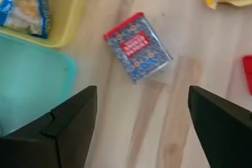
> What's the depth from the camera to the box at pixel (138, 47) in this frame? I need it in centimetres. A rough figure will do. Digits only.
28
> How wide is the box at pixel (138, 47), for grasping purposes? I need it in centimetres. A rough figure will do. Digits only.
6
